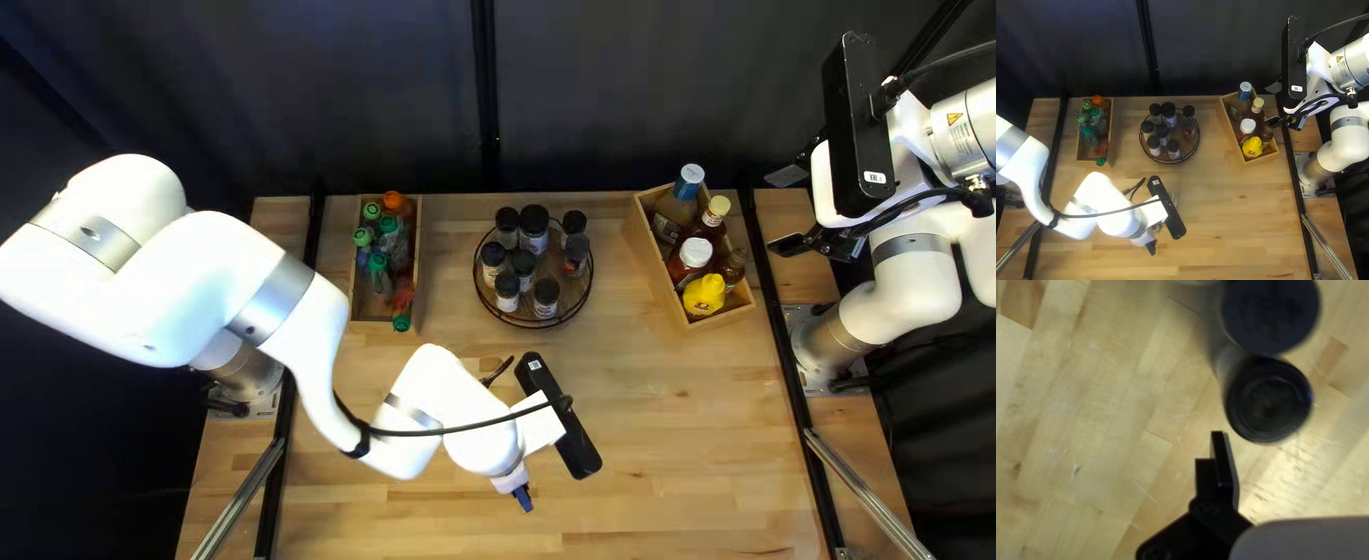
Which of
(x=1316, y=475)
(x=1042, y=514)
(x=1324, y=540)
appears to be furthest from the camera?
(x=1042, y=514)

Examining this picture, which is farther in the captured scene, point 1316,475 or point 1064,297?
point 1316,475

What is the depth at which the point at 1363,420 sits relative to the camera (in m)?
0.284

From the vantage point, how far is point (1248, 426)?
173mm

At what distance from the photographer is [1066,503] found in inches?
12.62

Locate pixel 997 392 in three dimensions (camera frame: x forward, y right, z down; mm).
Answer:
(283, -155, -23)

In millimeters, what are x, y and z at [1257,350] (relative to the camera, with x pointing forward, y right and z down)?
(154, 34, -32)

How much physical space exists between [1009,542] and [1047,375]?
182 mm

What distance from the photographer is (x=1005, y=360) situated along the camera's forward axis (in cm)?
27.3

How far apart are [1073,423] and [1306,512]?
230mm

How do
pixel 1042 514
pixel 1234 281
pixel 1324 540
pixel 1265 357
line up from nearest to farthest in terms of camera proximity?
1. pixel 1324 540
2. pixel 1234 281
3. pixel 1265 357
4. pixel 1042 514

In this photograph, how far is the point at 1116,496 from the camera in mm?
316

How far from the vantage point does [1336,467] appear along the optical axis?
0.986 ft

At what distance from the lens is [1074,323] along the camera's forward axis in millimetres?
262

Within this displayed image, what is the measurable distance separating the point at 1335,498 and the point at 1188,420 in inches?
6.16

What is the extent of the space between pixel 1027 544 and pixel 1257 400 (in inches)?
11.53

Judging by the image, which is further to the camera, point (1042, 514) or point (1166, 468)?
point (1042, 514)

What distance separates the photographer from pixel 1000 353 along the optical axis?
271mm

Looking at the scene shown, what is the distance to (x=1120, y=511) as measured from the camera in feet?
1.057

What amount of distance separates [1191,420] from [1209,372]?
0.044 m

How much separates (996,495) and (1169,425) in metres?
0.181

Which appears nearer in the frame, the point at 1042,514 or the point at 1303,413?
the point at 1303,413

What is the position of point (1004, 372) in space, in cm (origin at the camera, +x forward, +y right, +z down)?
(27.6, -14.6, -3.9)
